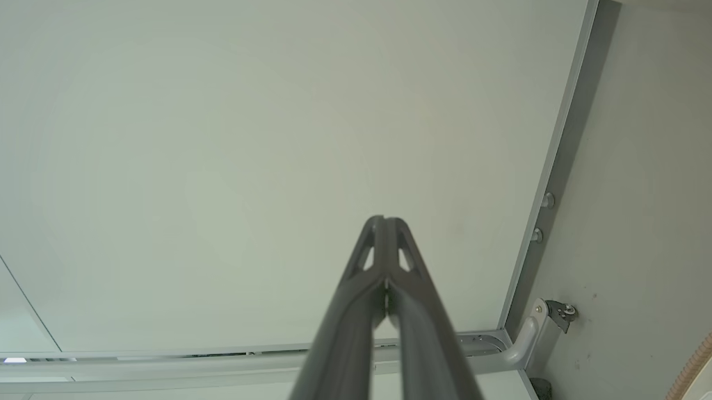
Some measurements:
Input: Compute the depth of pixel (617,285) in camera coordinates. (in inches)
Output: 23.2 in
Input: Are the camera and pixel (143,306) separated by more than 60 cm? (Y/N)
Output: Y
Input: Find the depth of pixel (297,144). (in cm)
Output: 65.1 cm
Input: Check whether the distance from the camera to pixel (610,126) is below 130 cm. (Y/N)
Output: Y
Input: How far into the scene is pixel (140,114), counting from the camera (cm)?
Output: 60.3 cm
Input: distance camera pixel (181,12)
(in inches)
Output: 21.2 in
